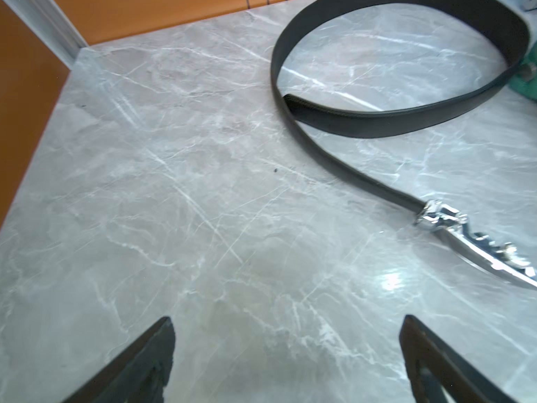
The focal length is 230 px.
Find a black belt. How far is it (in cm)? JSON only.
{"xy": [475, 8], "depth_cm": 30.5}
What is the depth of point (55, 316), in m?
0.209
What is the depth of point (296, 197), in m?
0.234
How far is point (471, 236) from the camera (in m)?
0.173
